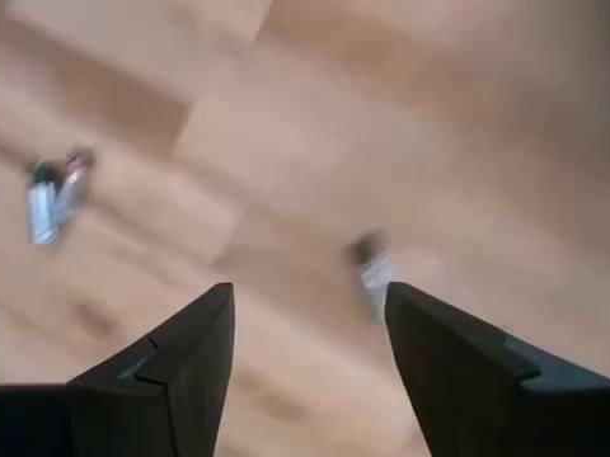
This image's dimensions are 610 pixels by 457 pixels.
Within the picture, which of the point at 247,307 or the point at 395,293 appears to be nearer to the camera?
the point at 395,293

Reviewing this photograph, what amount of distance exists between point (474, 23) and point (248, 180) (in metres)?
0.133

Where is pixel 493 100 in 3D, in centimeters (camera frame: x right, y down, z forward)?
(8.9, -6.1, 20.2)

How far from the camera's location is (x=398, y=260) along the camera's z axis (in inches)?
8.70

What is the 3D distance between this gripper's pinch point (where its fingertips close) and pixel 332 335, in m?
0.131

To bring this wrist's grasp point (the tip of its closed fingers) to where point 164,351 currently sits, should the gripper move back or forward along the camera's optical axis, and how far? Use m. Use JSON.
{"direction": "back", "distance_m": 0.043}

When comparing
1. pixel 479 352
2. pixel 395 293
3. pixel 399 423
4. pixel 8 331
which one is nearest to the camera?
pixel 479 352

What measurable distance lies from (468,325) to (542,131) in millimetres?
159

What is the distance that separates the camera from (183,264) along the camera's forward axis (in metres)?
0.240

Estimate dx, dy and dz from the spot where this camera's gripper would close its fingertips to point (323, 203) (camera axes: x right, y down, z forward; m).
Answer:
(0.007, -0.032, 0.113)

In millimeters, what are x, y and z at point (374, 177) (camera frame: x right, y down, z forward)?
(35, -26, 216)

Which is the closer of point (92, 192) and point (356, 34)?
point (356, 34)

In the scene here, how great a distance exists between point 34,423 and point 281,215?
0.194 m

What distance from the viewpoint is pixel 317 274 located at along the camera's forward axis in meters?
0.229

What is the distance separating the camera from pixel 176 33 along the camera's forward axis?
0.718ft

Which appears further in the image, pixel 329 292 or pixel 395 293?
pixel 329 292

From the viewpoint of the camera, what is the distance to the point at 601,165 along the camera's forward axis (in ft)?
0.657

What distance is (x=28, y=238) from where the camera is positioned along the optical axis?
0.832ft

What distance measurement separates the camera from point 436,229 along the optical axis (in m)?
0.216

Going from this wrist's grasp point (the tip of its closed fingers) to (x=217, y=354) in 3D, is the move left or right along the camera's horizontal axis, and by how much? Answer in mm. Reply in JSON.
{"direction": "left", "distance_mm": 21}

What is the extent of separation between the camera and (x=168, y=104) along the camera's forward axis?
226mm

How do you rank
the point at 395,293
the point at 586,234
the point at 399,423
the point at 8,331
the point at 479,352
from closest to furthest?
1. the point at 479,352
2. the point at 395,293
3. the point at 586,234
4. the point at 399,423
5. the point at 8,331

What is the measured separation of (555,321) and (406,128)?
0.122 metres

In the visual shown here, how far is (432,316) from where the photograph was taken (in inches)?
3.28

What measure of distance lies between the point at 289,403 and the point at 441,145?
0.550 ft

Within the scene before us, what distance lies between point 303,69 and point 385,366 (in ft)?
0.543

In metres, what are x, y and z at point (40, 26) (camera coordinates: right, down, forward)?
(-0.155, -0.119, 0.230)
